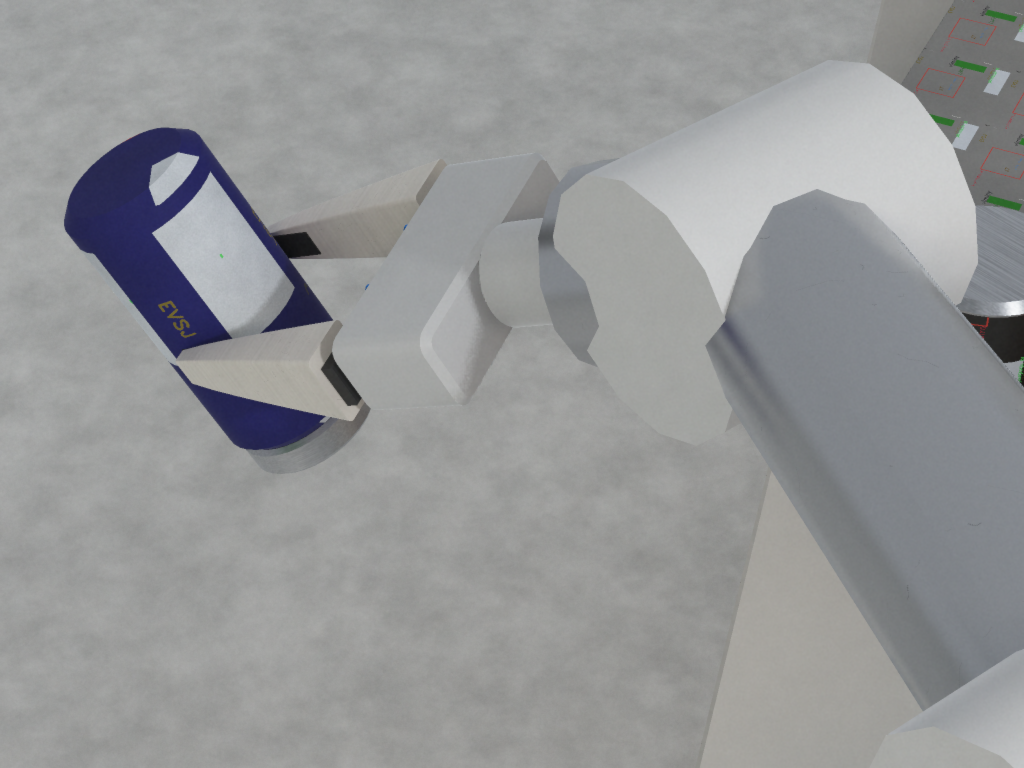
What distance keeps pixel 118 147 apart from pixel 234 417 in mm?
122

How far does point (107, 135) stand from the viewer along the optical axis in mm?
2794

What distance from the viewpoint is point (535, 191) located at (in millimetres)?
901

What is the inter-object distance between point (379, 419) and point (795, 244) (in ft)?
5.558

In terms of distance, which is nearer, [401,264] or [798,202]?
[798,202]

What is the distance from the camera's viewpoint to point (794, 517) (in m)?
1.048

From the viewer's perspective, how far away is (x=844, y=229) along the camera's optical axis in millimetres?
746

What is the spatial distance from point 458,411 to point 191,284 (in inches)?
58.75

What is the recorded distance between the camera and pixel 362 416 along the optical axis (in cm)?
99.9

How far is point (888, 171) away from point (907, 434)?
0.151 m

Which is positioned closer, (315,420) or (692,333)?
(692,333)

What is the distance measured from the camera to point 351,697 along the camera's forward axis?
2.146 m

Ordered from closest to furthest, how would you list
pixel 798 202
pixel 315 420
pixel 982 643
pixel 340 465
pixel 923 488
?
pixel 982 643 → pixel 923 488 → pixel 798 202 → pixel 315 420 → pixel 340 465

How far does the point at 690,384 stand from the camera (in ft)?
2.572

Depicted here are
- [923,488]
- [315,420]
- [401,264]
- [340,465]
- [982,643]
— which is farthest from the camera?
[340,465]

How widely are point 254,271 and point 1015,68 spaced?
0.460 m

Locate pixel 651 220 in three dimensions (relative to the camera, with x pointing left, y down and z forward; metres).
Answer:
(-0.045, -0.053, 0.759)

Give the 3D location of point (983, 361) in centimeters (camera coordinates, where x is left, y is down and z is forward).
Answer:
(-13.9, -0.7, 68.5)

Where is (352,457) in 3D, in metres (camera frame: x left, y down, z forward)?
(0.163, 0.075, 2.378)

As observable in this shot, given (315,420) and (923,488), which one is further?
(315,420)

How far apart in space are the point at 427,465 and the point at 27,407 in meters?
0.433

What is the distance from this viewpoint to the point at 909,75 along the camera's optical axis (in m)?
1.202

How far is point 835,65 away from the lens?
819mm
